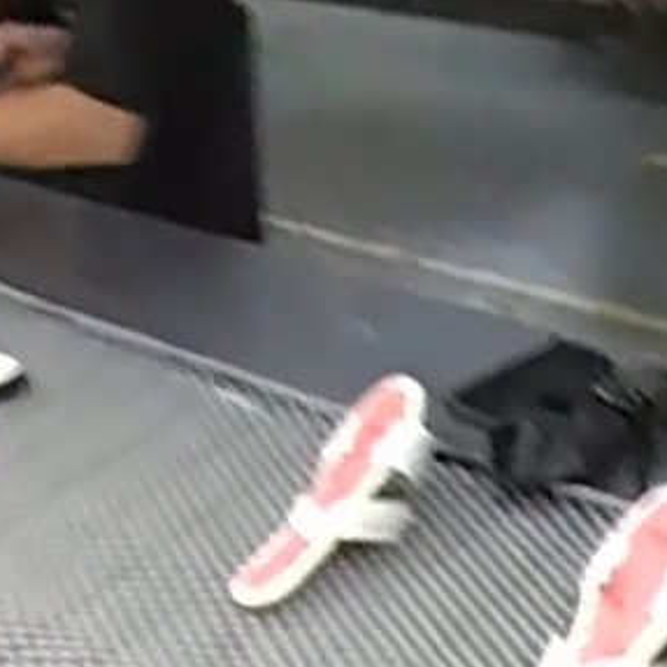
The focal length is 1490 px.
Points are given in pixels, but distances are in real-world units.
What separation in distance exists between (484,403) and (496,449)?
7.5cm

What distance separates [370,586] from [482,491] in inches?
6.55

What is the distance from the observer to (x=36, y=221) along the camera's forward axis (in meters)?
1.764

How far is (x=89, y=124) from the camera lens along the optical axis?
1.610 m

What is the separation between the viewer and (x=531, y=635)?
107.0cm

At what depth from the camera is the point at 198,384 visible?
143.8 cm

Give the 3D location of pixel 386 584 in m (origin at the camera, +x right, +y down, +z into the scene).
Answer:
(0.042, 0.194, 1.144)

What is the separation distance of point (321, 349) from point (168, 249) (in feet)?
0.872

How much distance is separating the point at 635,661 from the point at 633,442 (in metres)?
0.308

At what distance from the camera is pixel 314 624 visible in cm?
111.0

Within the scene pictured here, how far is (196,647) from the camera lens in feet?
3.591

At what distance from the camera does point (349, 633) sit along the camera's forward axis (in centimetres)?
110.2

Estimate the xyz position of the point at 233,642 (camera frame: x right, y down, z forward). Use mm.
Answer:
(-75, 232, 1099)

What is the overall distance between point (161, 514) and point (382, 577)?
227mm

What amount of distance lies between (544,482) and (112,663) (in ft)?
1.324

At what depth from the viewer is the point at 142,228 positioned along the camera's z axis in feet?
5.854

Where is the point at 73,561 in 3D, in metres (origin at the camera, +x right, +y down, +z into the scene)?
(-0.214, 0.186, 1.201)

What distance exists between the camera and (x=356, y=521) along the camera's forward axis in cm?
116.7
